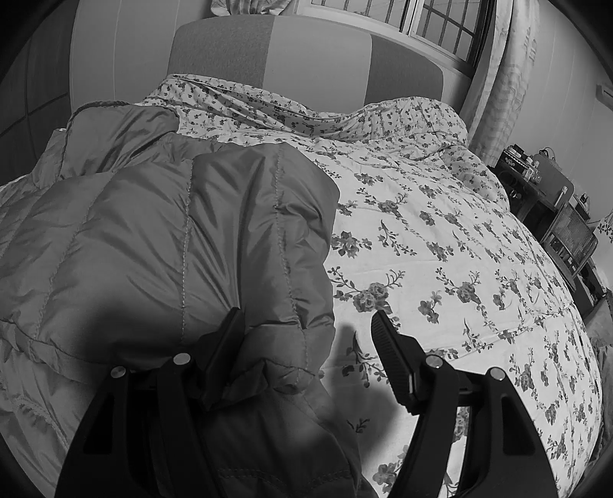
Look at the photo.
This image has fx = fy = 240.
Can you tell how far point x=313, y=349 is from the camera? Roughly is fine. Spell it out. Four inches
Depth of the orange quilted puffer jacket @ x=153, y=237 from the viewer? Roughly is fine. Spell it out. Four inches
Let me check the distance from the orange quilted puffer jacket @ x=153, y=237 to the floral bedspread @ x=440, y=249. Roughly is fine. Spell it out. Nine inches
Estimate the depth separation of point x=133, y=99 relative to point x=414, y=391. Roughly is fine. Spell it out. Twenty-nine inches
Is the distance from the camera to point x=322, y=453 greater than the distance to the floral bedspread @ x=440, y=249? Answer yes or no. No
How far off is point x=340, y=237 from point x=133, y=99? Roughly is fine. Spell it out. Fifty-five inches
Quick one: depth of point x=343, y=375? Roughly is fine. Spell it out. Five inches
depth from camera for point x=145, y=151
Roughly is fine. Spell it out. Seven inches
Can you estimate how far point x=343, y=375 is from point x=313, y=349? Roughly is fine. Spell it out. One inch
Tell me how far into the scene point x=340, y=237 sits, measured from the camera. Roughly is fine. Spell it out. Eight inches
